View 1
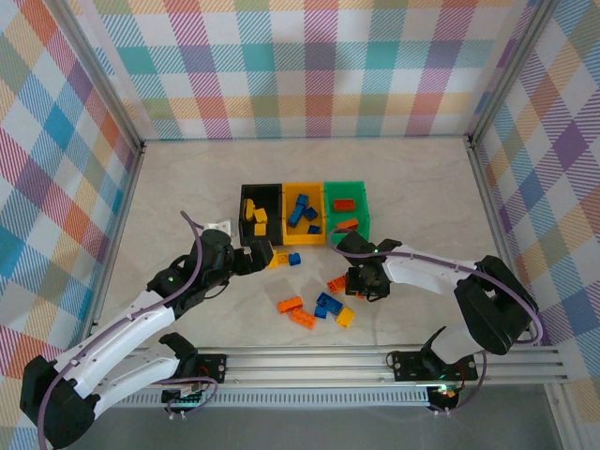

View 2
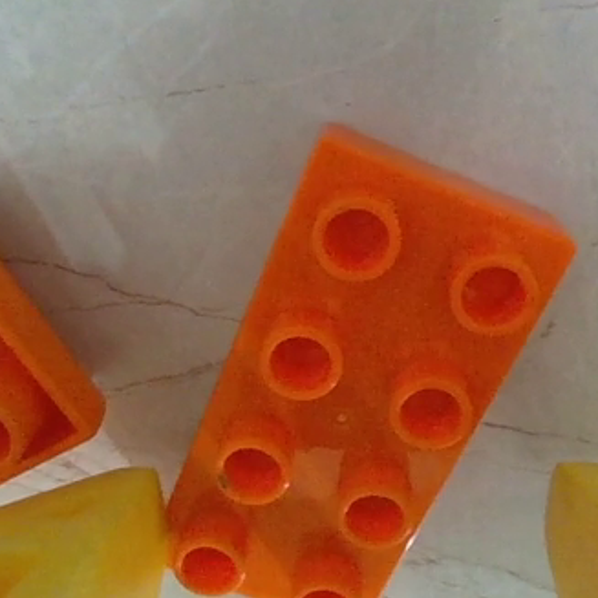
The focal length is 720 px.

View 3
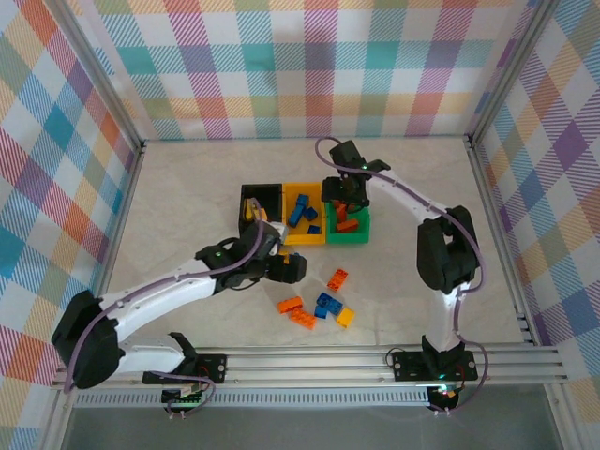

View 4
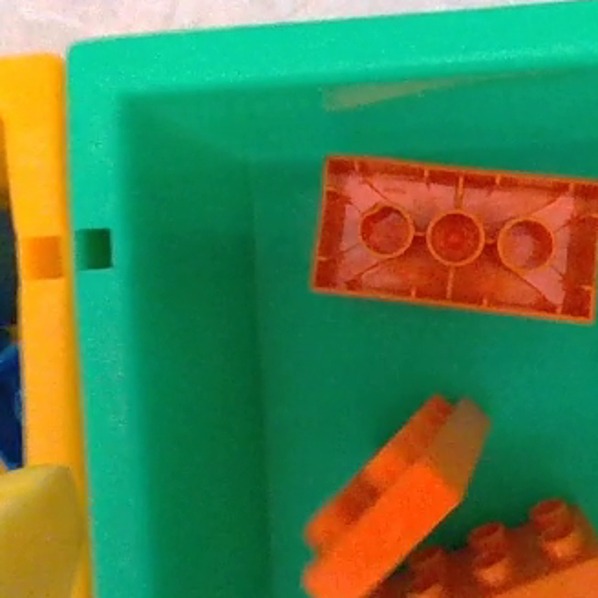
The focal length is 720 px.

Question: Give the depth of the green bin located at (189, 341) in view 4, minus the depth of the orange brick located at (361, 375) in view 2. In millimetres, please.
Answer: 55 millimetres

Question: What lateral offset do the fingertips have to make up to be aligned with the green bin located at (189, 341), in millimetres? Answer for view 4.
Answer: 31 millimetres to the left

